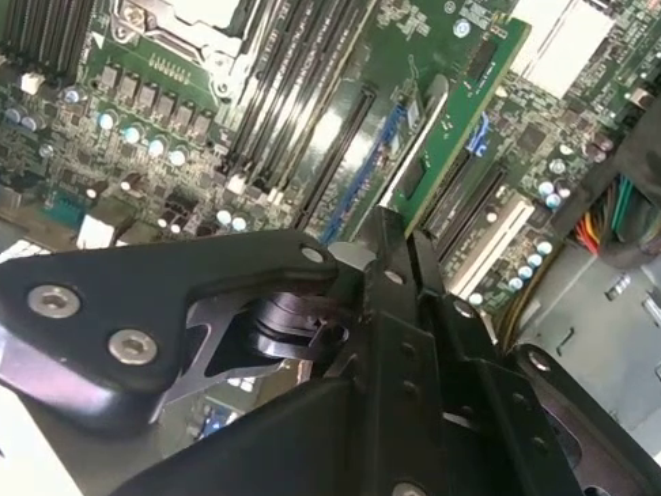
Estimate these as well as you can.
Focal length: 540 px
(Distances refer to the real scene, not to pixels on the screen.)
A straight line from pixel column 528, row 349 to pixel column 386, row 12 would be 19.5cm long.
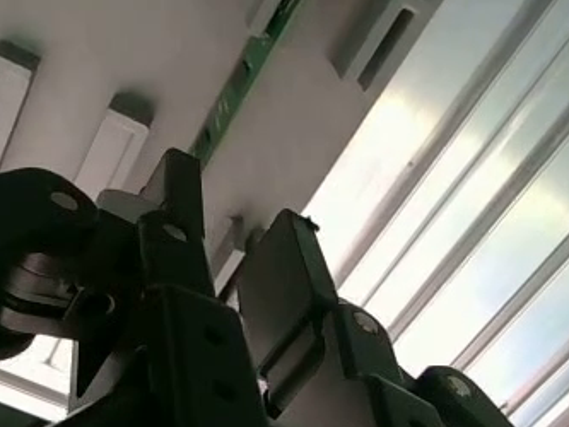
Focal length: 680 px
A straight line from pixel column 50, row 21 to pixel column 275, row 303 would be 15.7cm long.
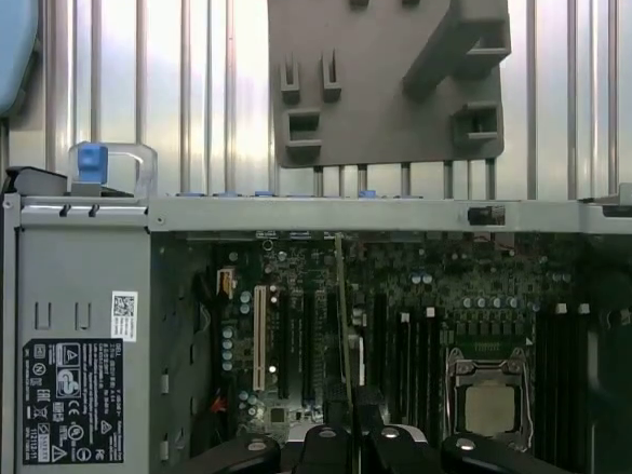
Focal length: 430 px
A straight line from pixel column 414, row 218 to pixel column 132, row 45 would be 31.5cm long.
